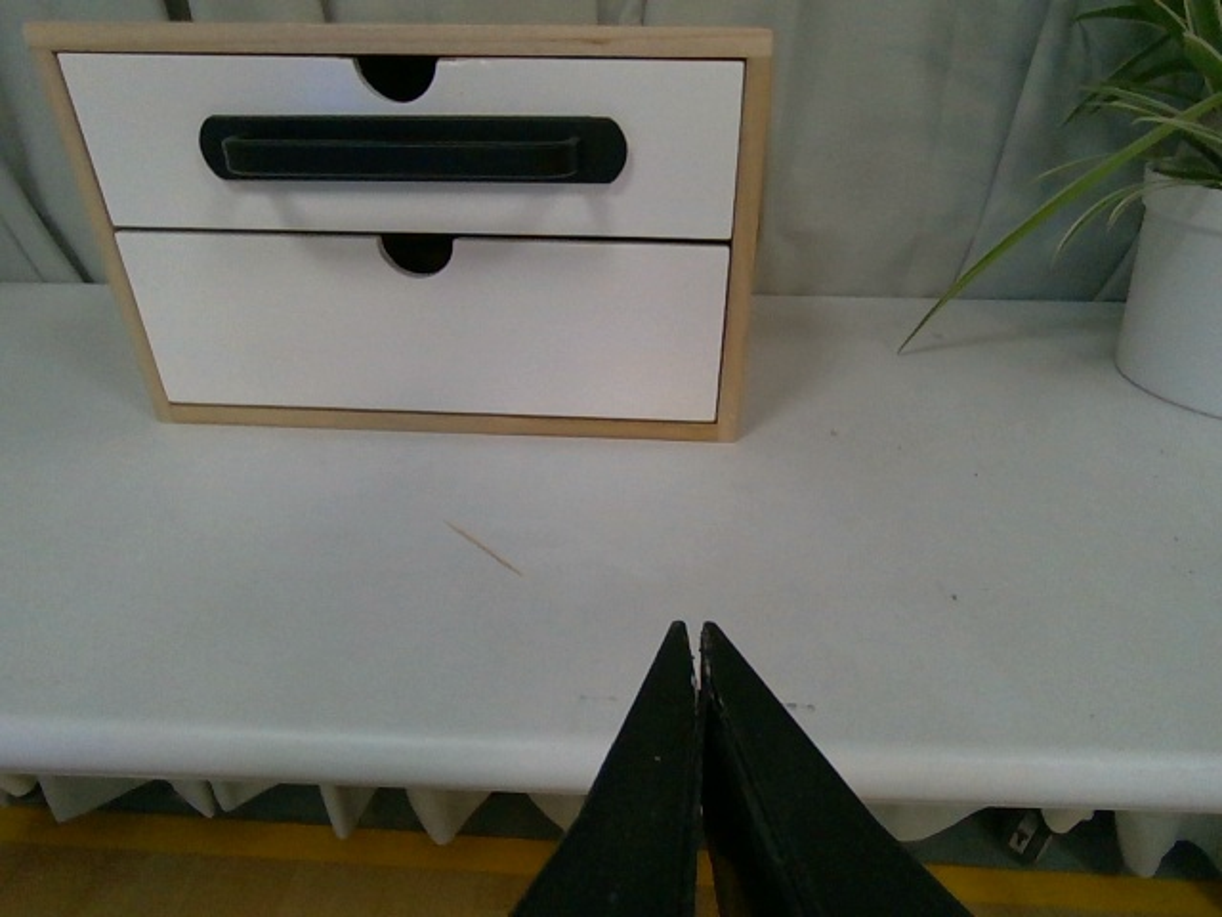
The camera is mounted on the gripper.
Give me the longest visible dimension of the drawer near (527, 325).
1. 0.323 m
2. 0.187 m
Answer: 1
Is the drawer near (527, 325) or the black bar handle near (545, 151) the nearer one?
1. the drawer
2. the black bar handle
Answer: 2
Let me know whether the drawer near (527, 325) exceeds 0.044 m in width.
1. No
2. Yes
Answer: 2
